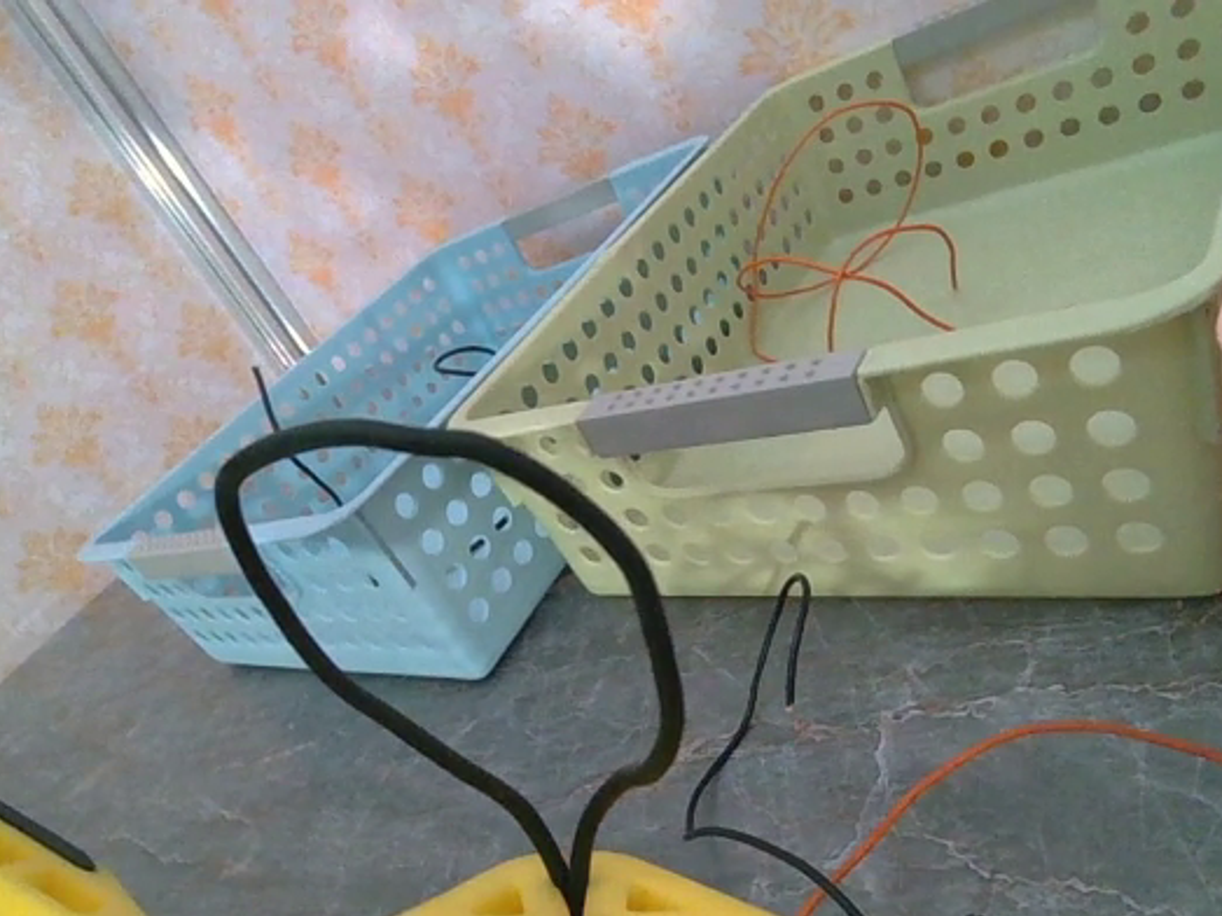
Input: For my lab report, what is the width of the grey handle strip near (x=807, y=396)?
Output: 1.7 cm
Input: Which one is farther, camera-wise: the blue basket near (x=417, y=578) or the grey handle strip near (x=807, y=396)?
A) the blue basket
B) the grey handle strip
Output: A
Input: What's the camera depth reading for the green basket near (x=1054, y=445)?
A) 18.9 cm
B) 10.7 cm
C) 6.0 cm
Output: A
